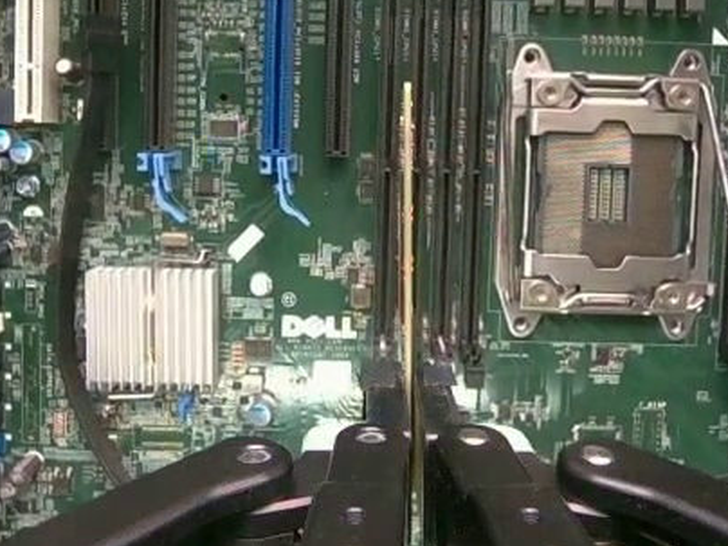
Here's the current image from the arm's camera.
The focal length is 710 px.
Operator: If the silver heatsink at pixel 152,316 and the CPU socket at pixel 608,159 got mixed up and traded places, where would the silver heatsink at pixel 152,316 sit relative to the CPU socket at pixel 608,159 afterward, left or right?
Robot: Right
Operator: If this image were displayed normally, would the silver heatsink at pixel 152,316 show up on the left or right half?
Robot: Left
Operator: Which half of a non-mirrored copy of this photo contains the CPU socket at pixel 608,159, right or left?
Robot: Right
